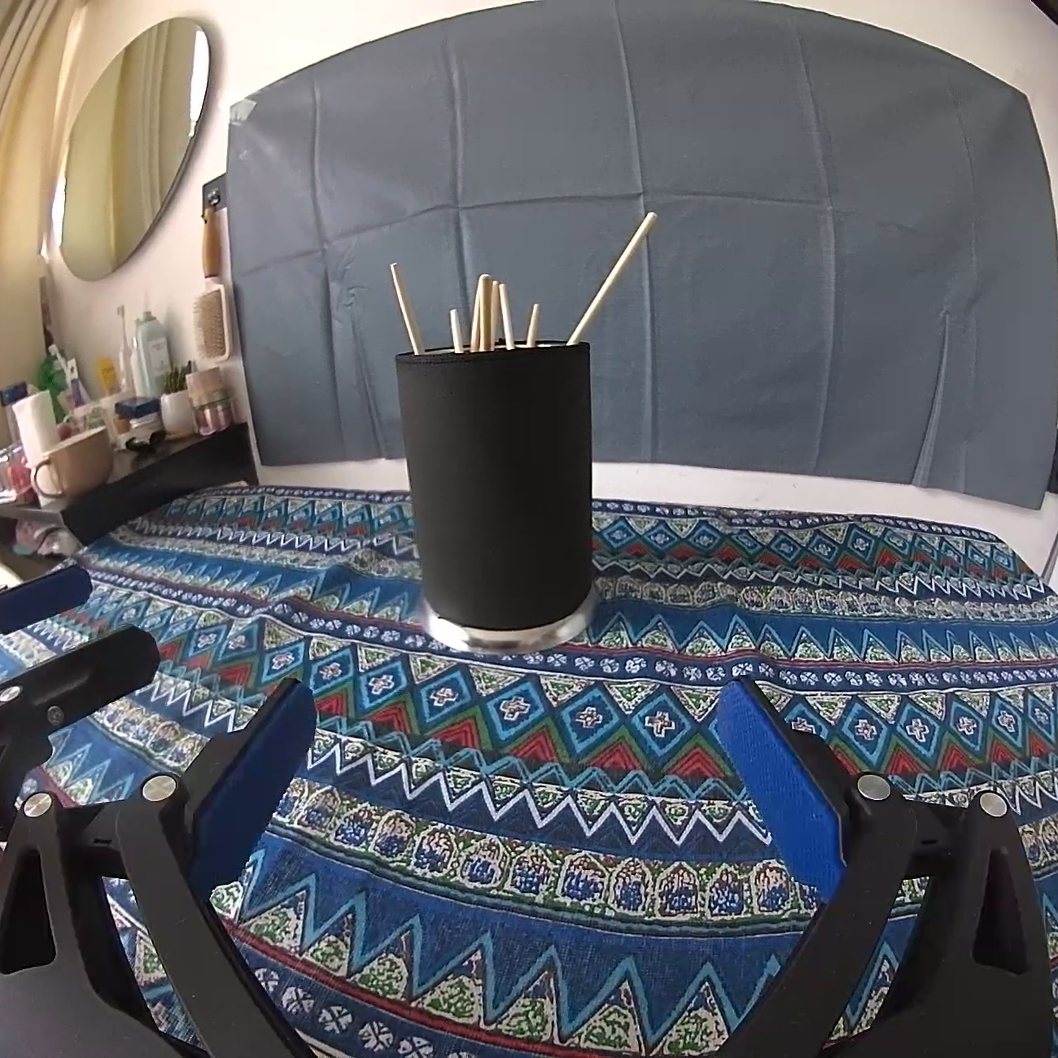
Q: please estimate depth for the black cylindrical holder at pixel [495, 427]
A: 23.5 centimetres
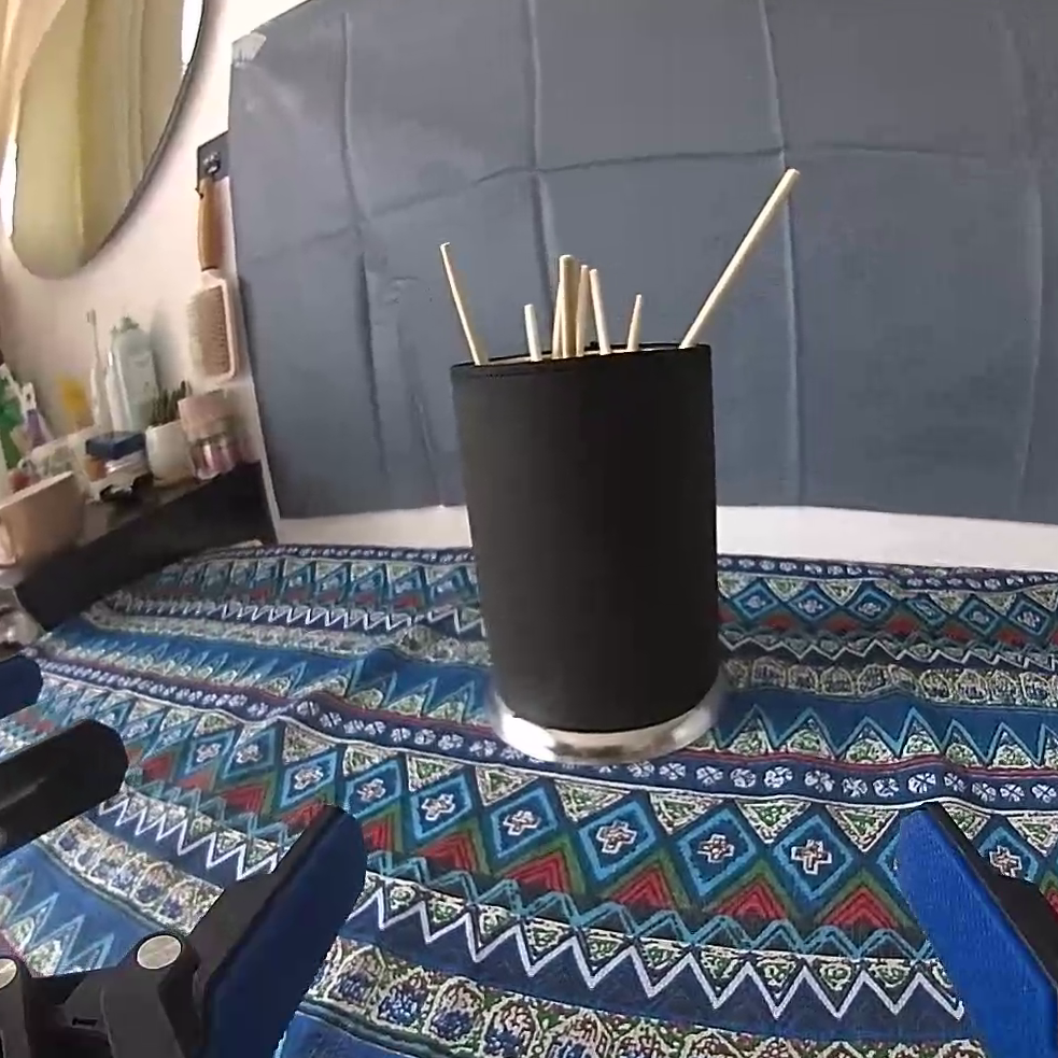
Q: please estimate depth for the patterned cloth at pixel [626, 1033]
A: 16.2 centimetres
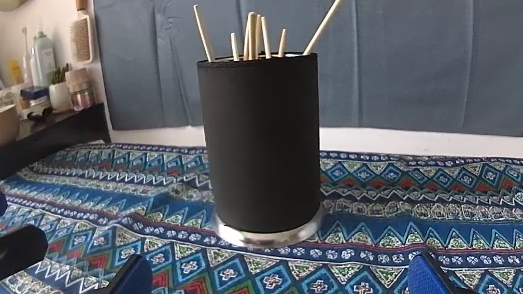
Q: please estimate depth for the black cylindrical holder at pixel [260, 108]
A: 24.4 centimetres
